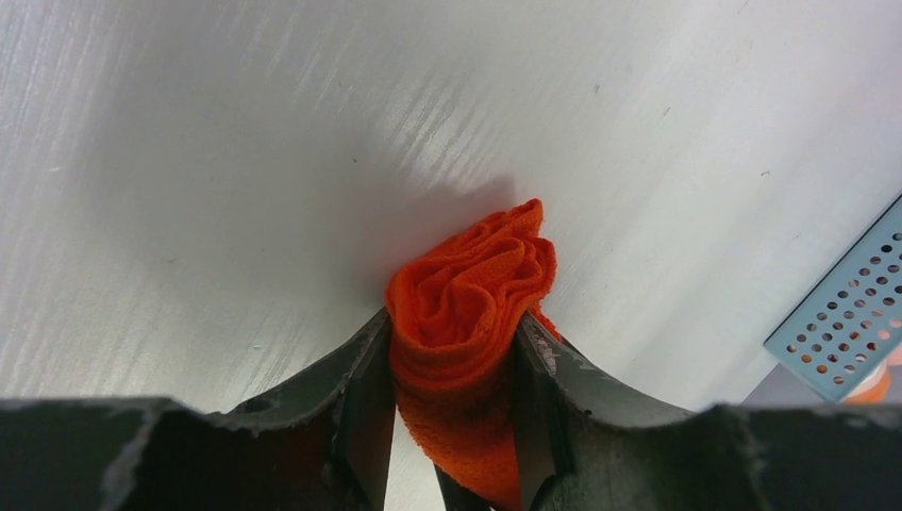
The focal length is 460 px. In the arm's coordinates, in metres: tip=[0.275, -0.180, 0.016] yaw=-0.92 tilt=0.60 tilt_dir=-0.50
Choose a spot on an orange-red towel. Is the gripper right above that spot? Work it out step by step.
Orange-red towel: pixel (469, 309)
Spot straight below the gripper: (434, 294)
Gap right in the image ≈ -0.005 m (measured in the arm's xy plane; from this camera angle, the point appears right of the landing spot)
Gap up in the image ≈ 0.019 m (measured in the arm's xy plane; from this camera angle, the point appears below the landing spot)
Image right, in the arm's axes = (cos(yaw), sin(yaw)) = (cos(-0.92), sin(-0.92)) = (0.606, -0.796)
Image up, in the arm's axes = (-sin(yaw), cos(yaw)) = (0.796, 0.606)
Move = gap right · image right + gap up · image up = -0.005 · (0.606, -0.796) + 0.019 · (0.796, 0.606) = (0.012, 0.015) m
Goal = tip + move = (0.275, -0.180) + (0.012, 0.015) = (0.287, -0.165) m
Length of the move = √(0.012² + 0.015²) = 0.019 m
Lined up (within 0.02 m)? 0.019 < 0.02, so yes
